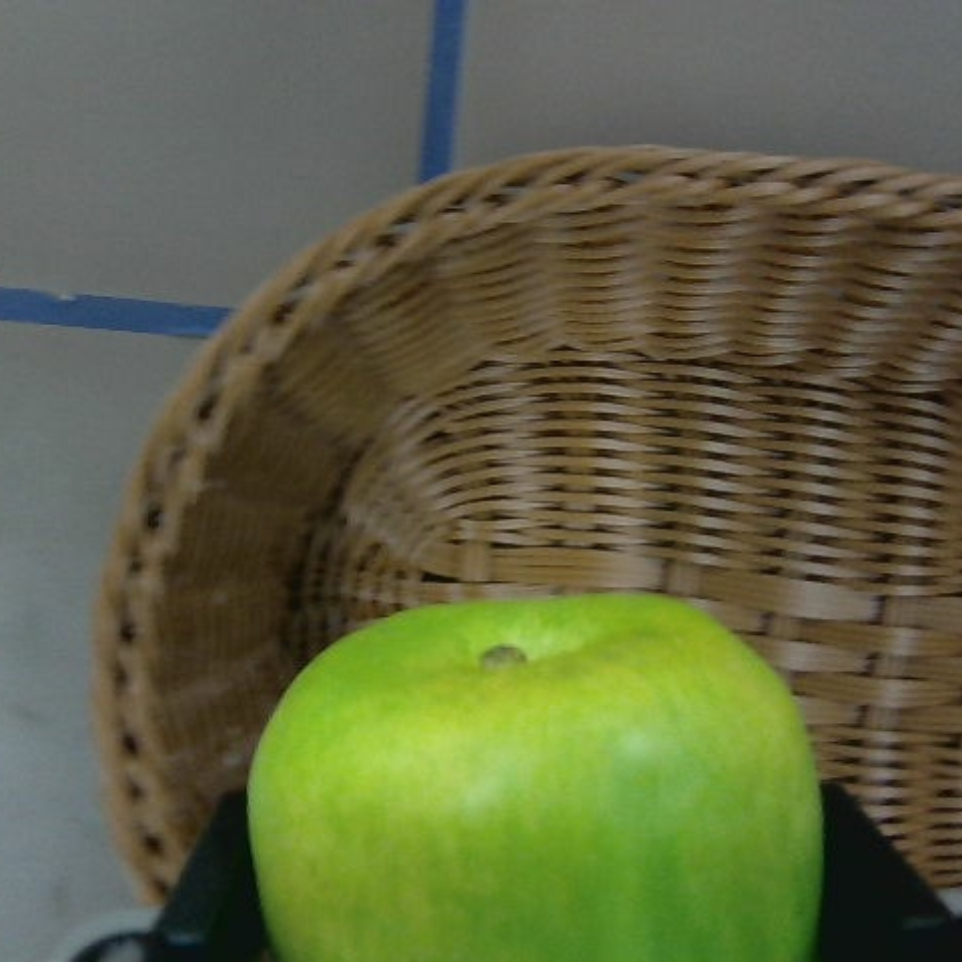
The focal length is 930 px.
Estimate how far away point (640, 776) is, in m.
0.12
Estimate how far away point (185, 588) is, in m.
0.23
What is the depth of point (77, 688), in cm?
27.5
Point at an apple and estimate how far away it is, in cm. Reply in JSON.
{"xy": [576, 776], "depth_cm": 12.3}
